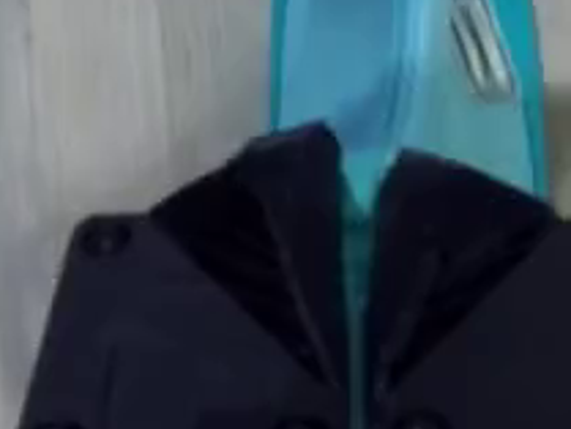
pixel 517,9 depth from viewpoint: 283 mm
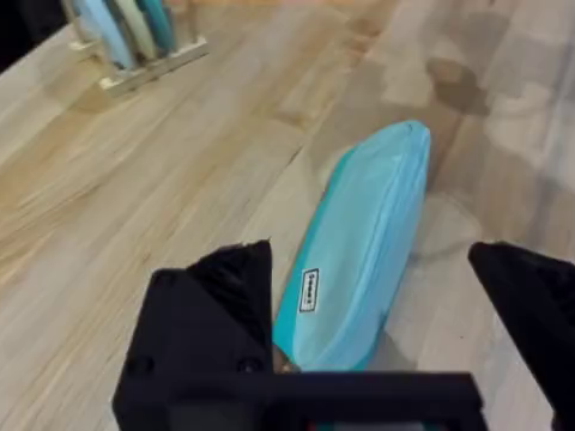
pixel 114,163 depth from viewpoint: 414 mm
